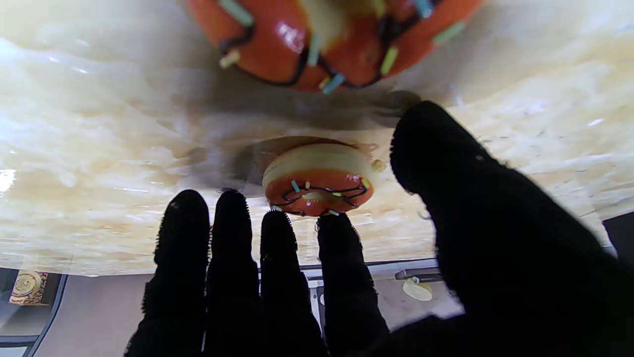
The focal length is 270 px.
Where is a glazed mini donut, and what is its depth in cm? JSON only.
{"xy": [315, 182], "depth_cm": 10.1}
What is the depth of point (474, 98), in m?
0.086
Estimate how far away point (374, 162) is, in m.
0.125
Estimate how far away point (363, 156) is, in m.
0.106
